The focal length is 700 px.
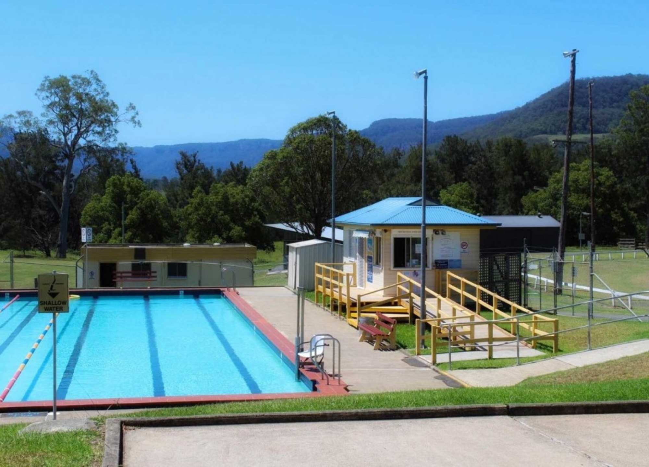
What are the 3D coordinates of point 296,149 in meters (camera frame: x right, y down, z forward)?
(-1.74, -5.19, 43.47)

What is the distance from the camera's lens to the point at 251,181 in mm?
45844

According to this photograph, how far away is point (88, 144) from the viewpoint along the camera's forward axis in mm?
58469

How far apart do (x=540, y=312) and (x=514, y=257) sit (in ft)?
26.6

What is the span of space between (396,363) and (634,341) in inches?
205

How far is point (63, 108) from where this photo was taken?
56.6 metres

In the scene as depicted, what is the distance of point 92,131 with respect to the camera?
58406 millimetres

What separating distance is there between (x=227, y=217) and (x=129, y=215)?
7699mm

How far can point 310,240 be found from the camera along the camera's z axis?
30.1m

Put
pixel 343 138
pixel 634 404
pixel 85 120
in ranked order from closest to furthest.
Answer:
pixel 634 404 < pixel 343 138 < pixel 85 120

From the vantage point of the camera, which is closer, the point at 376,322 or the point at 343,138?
the point at 376,322

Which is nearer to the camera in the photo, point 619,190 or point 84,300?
point 84,300

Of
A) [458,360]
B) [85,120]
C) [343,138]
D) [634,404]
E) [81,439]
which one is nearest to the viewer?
[81,439]

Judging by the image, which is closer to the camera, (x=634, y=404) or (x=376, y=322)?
(x=634, y=404)

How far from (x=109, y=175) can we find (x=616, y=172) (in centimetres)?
5252

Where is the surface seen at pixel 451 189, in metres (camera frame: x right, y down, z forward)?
(11.71, -4.06, 64.88)

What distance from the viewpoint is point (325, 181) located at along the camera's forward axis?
44.6 m

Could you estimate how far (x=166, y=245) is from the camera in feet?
118

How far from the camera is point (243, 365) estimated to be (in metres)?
17.6

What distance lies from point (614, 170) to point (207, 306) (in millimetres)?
60161

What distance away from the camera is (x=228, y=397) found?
1226 cm

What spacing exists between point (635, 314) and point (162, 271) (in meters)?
20.4

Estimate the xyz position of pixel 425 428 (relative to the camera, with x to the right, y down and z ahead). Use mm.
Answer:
(1237, 2401, 8625)
